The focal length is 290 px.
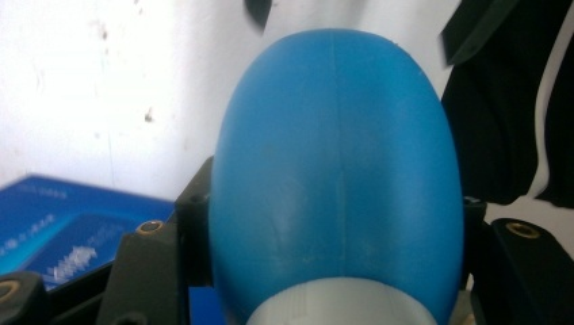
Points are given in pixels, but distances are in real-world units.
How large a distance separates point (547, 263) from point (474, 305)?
0.02 meters

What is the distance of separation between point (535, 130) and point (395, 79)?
0.36 meters

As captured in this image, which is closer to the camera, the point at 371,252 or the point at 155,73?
the point at 371,252

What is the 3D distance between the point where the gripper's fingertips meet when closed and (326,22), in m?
0.17

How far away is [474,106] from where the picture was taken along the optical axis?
34.4 centimetres

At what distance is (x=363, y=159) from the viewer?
6.5 cm

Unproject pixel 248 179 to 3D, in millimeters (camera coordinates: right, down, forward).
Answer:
(-9, 4, 68)

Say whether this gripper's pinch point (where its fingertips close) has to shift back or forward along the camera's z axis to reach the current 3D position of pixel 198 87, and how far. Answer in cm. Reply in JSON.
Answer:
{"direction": "forward", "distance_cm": 14.6}

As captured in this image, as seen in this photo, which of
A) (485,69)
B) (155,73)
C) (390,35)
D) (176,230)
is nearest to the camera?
(176,230)

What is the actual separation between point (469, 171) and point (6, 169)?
0.53 metres

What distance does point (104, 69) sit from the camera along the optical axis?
0.26 m

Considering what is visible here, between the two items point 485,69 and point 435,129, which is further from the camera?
point 485,69

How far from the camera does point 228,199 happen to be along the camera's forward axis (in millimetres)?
70

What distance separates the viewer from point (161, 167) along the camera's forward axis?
0.29 m

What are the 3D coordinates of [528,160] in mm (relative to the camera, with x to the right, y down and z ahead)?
(282, -3, 340)

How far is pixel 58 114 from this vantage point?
0.28 m

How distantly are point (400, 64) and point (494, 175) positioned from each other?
0.36 metres

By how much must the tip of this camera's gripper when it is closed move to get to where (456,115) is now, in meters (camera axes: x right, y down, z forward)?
(0.194, -0.064, 0.238)

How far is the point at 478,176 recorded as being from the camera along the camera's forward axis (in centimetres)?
36.8

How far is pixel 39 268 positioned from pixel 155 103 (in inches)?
6.01

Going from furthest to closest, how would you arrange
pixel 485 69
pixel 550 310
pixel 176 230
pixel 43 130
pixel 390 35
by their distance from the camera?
pixel 485 69 → pixel 43 130 → pixel 390 35 → pixel 176 230 → pixel 550 310

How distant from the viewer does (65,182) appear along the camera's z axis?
11.91 inches

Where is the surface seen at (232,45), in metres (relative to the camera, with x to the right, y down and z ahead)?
(-0.046, -0.098, 0.244)

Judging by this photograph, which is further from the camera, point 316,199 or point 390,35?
point 390,35

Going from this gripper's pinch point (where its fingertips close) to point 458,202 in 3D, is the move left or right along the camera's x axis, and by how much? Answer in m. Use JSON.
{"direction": "right", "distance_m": 0.031}

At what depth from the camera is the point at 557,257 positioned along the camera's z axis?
0.213 feet

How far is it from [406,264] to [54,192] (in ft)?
1.10
